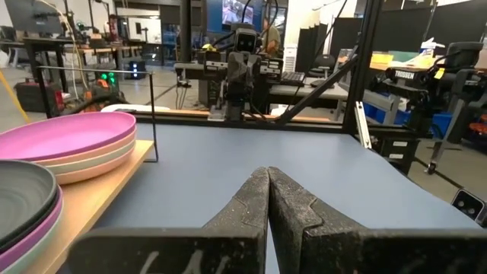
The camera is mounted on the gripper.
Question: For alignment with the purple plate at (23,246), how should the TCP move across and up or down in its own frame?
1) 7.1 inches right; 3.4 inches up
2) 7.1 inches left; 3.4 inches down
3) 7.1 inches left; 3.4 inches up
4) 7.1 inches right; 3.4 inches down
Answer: 2)

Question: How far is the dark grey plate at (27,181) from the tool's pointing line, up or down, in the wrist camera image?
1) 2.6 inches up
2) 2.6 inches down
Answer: 2)

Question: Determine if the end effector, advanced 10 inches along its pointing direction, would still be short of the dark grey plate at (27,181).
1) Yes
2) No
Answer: 2)

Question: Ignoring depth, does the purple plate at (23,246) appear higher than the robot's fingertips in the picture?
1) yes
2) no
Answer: 2)

